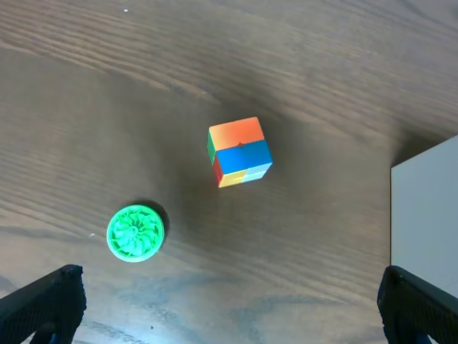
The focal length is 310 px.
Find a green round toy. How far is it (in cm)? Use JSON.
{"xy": [135, 229], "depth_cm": 28.3}
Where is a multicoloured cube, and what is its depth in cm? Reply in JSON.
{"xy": [239, 151], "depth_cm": 29.0}
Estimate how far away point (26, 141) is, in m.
0.319
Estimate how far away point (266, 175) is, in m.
0.339
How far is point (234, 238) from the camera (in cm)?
31.5
